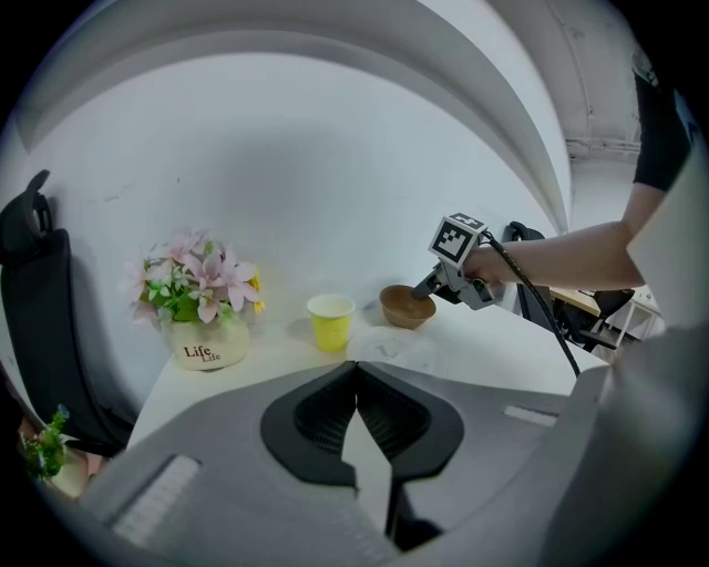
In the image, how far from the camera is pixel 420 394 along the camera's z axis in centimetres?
6.5

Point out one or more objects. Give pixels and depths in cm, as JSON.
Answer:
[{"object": "plate", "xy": [388, 352], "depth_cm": 25.6}, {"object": "bowl", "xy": [404, 306], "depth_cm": 37.1}]

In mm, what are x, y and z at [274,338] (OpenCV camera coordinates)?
(-147, 104, 281)

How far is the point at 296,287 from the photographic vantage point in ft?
1.07

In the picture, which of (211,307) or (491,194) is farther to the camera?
(491,194)

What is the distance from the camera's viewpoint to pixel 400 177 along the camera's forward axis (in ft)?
1.11

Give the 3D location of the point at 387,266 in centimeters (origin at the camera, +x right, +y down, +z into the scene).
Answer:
(7.9, -3.7, 39.8)

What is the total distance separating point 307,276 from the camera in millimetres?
330

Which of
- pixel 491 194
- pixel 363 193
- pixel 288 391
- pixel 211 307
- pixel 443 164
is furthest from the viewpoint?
pixel 491 194

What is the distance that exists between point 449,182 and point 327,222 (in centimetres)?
37.4

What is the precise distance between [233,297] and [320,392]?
0.468 ft

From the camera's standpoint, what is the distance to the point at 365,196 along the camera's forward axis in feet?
1.06

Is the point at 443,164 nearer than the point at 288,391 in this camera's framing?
No

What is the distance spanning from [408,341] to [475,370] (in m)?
0.13

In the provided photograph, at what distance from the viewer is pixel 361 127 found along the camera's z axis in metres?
0.27

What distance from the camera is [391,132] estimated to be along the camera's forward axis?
29.5 cm

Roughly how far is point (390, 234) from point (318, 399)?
36.3cm

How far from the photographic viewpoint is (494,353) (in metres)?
0.25
